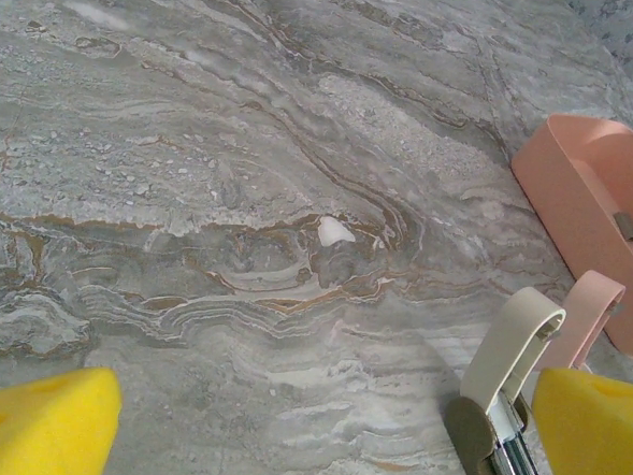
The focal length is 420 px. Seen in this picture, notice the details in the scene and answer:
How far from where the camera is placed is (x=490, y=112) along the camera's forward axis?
36.1cm

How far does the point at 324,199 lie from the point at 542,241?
0.563ft

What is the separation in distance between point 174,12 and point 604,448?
0.968 ft

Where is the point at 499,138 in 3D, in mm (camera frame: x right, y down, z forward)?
(151, -82, 346)

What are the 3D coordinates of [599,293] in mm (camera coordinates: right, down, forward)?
(124, 25, 182)

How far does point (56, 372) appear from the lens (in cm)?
14.5

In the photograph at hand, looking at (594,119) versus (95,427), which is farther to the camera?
(594,119)

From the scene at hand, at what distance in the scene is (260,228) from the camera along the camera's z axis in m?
0.208

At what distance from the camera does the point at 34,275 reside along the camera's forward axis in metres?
0.158

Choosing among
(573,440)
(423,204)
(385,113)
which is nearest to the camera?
(573,440)

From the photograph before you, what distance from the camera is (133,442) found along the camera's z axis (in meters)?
0.145

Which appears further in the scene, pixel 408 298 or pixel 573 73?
pixel 573 73

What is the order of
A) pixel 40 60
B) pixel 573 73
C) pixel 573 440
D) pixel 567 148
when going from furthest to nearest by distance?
pixel 573 73
pixel 567 148
pixel 40 60
pixel 573 440

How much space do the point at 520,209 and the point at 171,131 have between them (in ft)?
0.802

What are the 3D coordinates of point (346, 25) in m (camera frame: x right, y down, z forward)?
(0.024, -0.172, 0.338)

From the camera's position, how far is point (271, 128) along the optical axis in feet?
0.806

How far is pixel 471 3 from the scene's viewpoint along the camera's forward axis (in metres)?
0.473

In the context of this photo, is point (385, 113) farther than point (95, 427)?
Yes

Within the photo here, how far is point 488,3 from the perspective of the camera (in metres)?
0.494

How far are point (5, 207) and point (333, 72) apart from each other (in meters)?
0.216

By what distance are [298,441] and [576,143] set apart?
1.111 ft

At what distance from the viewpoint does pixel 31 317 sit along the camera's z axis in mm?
151

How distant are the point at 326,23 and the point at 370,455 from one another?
0.300 m
